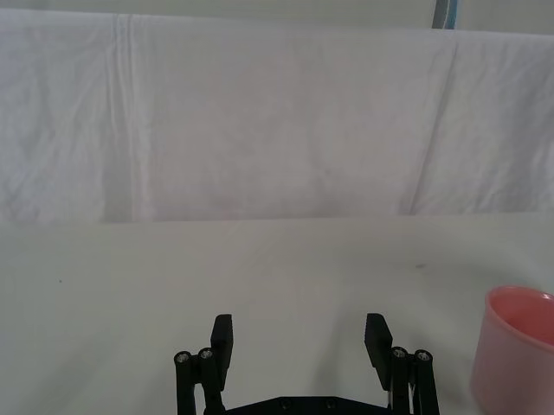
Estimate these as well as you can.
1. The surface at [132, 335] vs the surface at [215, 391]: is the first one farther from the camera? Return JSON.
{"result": true}
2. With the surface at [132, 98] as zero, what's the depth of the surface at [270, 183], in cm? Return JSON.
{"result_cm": 9.8}
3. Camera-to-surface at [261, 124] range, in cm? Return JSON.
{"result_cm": 56.2}
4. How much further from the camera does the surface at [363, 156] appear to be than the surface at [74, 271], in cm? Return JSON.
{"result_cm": 17.6}
